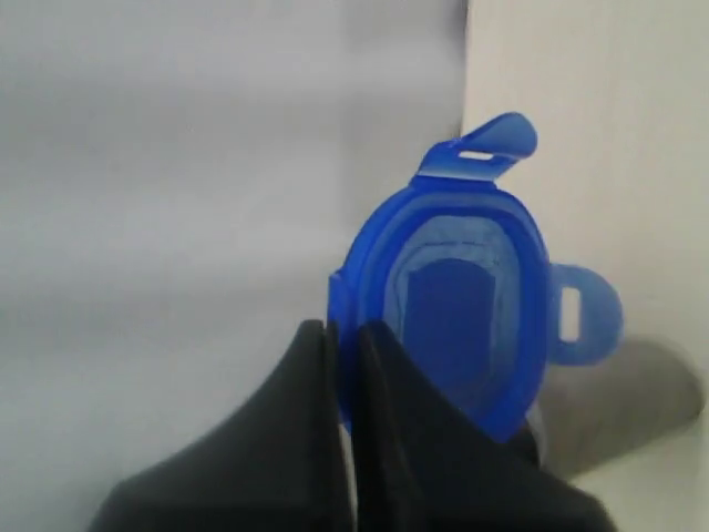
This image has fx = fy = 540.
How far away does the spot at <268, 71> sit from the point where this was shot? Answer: 15.6 inches
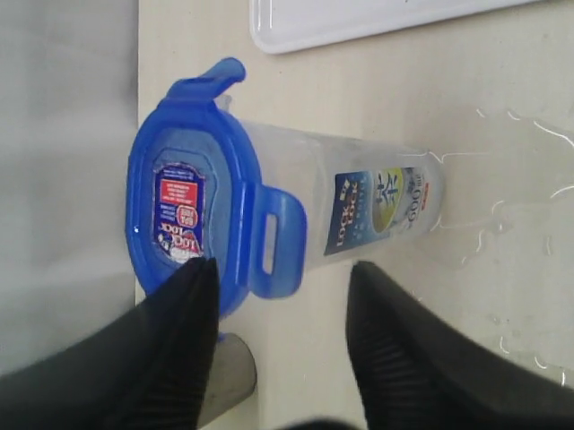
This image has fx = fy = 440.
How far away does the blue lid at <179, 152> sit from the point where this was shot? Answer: 6.4 inches
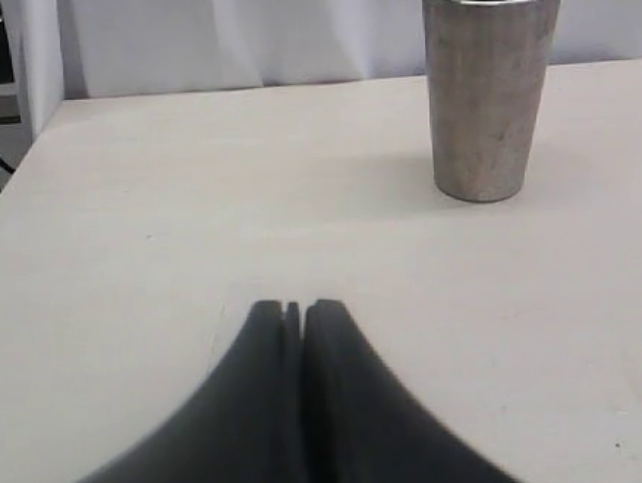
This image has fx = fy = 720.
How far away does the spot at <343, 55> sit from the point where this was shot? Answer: 26.5 inches
